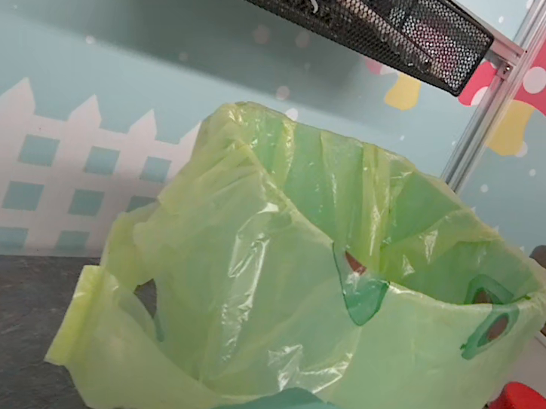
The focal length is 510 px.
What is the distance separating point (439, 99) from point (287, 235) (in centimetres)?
68.1

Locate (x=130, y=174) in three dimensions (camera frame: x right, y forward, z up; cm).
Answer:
(-15.6, 63.9, 3.6)

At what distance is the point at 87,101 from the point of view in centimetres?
57.5

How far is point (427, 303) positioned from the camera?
0.23 m

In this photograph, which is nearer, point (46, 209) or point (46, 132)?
point (46, 132)

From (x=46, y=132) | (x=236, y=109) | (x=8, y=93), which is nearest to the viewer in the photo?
(x=236, y=109)

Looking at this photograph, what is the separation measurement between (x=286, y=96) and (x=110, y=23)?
0.759 feet

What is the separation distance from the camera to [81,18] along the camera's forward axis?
530 millimetres

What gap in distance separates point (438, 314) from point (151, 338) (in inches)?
5.26

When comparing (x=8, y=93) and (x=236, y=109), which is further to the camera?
(x=8, y=93)

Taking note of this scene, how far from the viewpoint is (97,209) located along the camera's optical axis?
0.64 m

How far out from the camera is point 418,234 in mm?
415

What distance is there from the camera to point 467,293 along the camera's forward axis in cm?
37.6

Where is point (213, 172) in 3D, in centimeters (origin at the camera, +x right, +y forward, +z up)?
(-2.9, 29.3, 1.8)

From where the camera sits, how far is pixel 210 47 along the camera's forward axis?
602 mm

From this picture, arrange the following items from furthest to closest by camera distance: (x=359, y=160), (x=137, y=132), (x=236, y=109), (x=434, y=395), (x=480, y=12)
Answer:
1. (x=480, y=12)
2. (x=137, y=132)
3. (x=359, y=160)
4. (x=236, y=109)
5. (x=434, y=395)

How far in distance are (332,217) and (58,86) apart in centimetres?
31.4

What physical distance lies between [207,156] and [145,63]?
31.3cm

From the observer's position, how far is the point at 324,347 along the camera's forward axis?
22.5cm

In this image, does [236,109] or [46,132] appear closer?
[236,109]

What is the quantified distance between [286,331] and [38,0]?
0.42 metres

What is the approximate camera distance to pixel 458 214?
0.40 m

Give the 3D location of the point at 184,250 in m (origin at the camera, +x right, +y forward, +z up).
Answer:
(-0.040, 0.269, -0.020)
